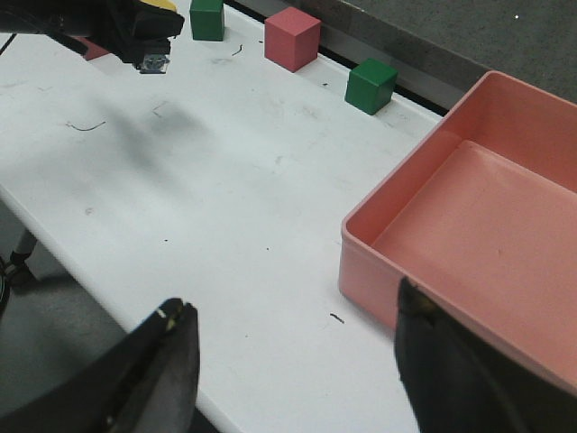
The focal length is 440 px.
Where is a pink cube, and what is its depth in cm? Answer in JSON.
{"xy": [291, 31], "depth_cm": 63.2}
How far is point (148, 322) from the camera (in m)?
0.097
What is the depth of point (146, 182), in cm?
51.8
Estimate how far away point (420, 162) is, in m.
0.467
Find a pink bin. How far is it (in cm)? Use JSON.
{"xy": [473, 218], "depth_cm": 50.5}
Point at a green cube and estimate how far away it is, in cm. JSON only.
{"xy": [371, 80], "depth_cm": 58.7}
